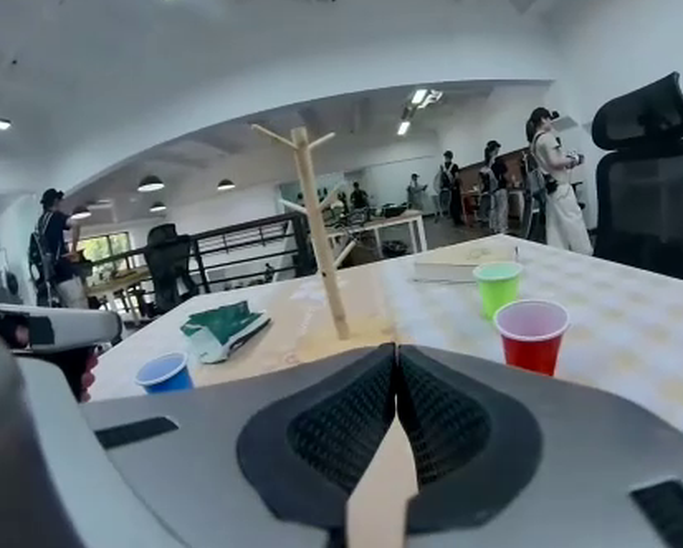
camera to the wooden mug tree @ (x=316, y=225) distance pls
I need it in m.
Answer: Approx. 0.363 m.
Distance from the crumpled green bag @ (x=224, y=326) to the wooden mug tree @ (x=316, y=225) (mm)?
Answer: Approx. 252 mm.
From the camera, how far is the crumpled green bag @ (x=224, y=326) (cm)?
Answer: Approx. 44.6 cm.
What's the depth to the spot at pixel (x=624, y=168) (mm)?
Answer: Approx. 416 mm.
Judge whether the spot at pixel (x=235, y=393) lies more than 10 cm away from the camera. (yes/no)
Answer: No.
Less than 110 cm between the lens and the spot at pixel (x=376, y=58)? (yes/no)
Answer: No.
